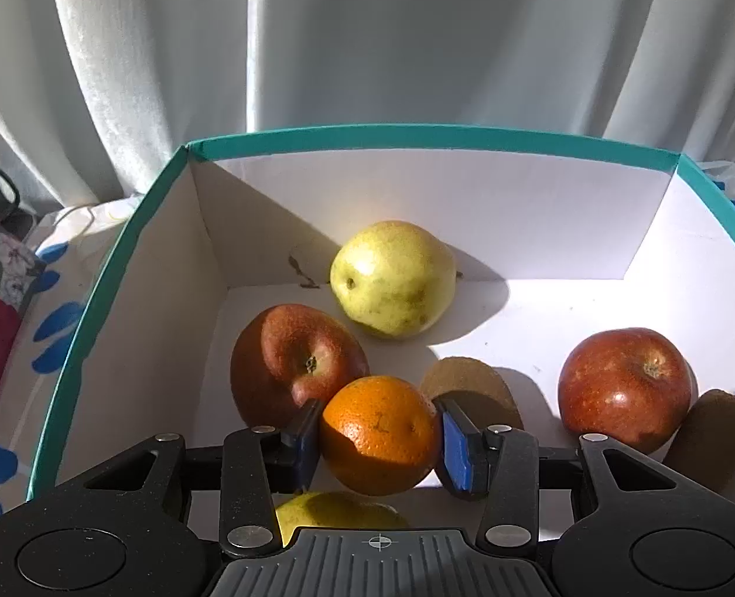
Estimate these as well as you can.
Prompt: How far away from the viewer does the yellow-green pear at (391, 279) sit?
Response: Approximately 21.2 cm

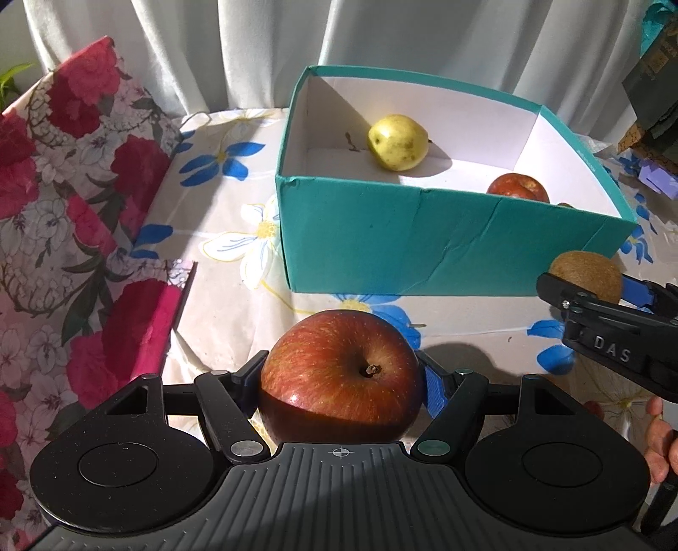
Prompt: How far away from the viewer does the big red apple at (339, 373) sit?
Response: Approximately 9.7 cm

